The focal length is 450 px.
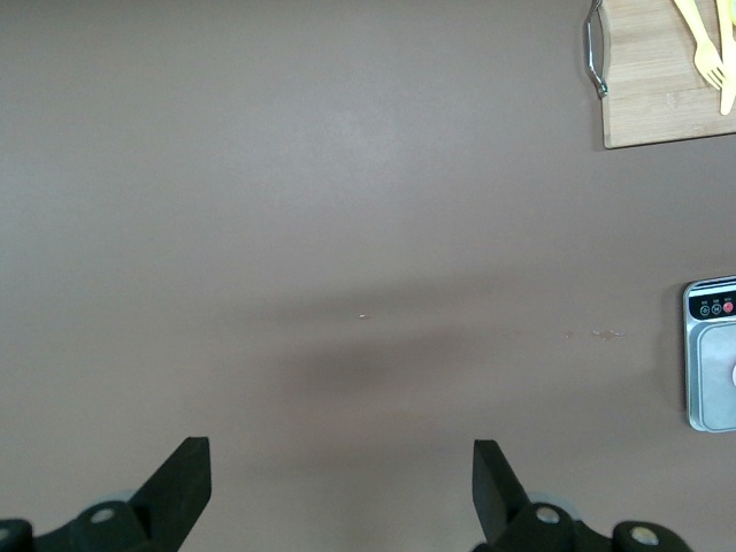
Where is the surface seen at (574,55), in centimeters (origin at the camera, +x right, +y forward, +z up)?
(23.9, 52.0, 26.5)

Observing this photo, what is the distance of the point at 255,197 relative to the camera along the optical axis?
545 mm

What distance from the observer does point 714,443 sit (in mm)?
604

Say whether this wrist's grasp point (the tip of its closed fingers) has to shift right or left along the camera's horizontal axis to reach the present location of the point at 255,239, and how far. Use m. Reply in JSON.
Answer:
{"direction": "left", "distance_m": 0.133}

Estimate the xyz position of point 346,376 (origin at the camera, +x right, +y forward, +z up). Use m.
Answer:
(-0.033, 0.585, -0.125)

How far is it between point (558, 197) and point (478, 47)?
0.661 ft

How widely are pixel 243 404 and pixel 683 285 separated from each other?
59.3cm

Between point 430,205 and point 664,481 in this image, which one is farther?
point 664,481

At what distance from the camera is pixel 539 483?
0.612 m

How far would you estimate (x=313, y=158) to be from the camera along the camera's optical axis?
537 millimetres

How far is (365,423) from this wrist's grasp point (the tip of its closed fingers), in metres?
0.450

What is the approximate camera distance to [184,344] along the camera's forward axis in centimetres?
57.5

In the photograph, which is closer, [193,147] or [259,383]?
[193,147]

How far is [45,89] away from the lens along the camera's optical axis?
521 millimetres

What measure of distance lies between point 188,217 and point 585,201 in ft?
1.615

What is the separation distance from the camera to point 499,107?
0.529m

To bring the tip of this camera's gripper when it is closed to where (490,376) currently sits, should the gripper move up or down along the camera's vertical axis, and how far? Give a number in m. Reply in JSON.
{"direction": "down", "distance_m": 0.064}

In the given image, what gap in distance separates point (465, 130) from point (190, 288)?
1.286ft

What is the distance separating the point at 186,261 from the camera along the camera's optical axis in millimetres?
557

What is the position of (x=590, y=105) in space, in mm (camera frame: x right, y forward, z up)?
(262, 529, 211)

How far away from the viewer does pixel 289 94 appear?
0.525 metres

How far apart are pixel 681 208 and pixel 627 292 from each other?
0.399ft

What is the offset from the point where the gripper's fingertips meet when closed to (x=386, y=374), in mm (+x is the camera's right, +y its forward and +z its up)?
(31, 420, -60)

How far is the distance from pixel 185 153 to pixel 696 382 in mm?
696
